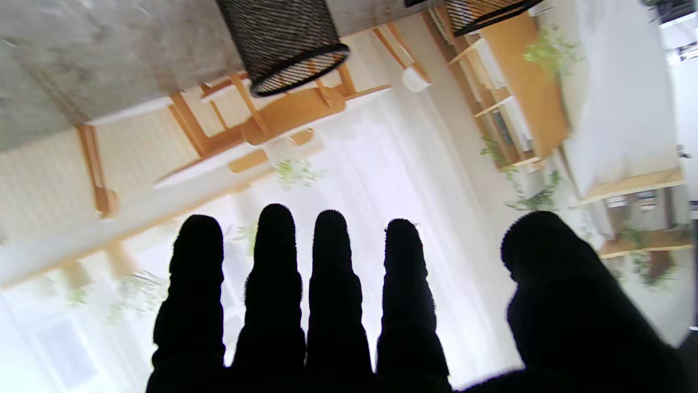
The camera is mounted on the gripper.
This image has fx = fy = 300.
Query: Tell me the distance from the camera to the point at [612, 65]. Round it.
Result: Around 70 centimeters.
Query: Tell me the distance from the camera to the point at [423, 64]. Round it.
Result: Around 55 centimeters.
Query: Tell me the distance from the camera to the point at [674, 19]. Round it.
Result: Around 217 centimeters.
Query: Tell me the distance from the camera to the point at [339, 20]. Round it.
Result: Around 44 centimeters.
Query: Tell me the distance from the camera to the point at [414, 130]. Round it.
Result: Around 53 centimeters.
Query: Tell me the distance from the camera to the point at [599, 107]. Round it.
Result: Around 69 centimeters.
